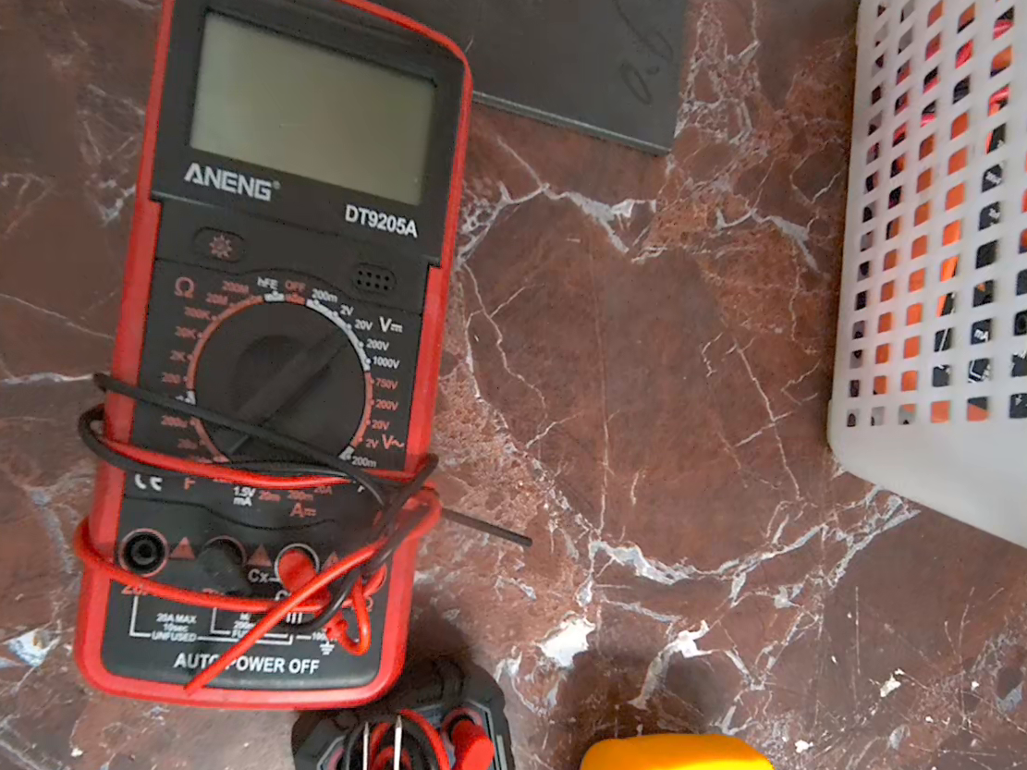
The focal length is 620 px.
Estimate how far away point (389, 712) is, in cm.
17.4
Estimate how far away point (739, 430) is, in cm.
24.8
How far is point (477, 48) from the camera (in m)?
0.21
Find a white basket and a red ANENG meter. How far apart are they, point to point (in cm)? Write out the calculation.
White basket: at (962, 342), depth ≈ 18.4 cm
Red ANENG meter: at (266, 508), depth ≈ 16.6 cm
Gap across the image ≈ 20.6 cm
Depth gap = 18.4 - 16.6 = 1.8 cm
Distance = √(gap across the image² + depth gap²) = √(20.6² + 1.8²) = 20.7 cm
